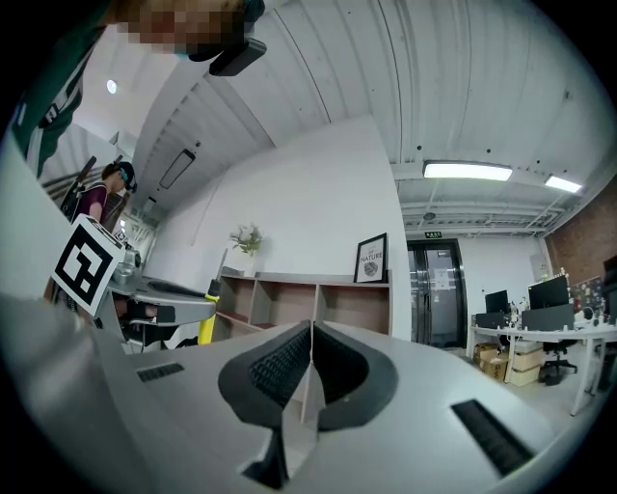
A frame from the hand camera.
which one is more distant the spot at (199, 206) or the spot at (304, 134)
The spot at (199, 206).
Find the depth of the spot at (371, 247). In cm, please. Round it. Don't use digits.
Sixty-one centimetres.
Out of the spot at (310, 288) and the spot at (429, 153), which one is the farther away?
The spot at (429, 153).
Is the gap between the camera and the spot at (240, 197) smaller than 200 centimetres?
Yes.
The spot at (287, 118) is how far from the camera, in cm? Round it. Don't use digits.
One hundred thirty-one centimetres.
